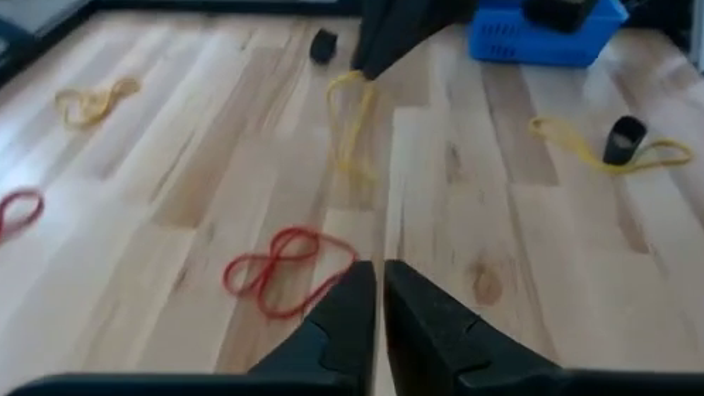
so is the blue basket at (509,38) left of the tool tip or what
Return a boolean.
false
What distance is the blue basket from the camera at (cm)? Reply in plain English.
It's about 47.0 cm away.
